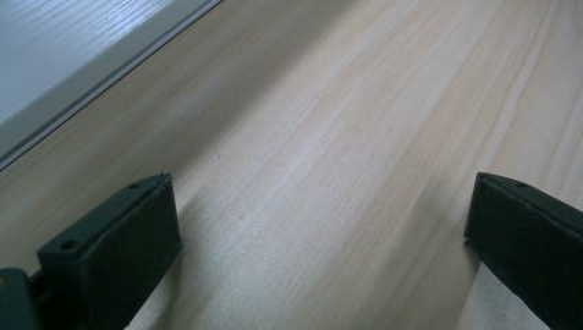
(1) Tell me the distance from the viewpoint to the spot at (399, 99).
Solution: It's roughly 12.2 cm from the lens.
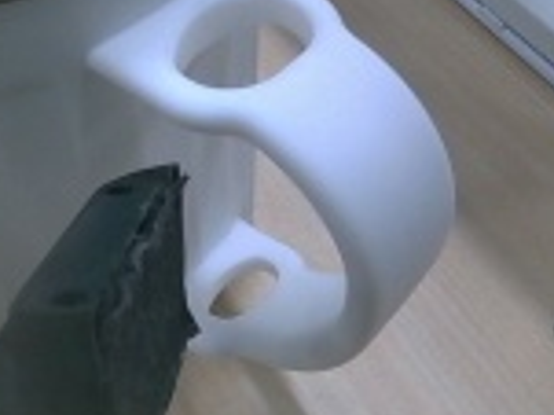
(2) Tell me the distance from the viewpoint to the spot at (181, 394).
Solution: It's roughly 16.3 cm from the lens.
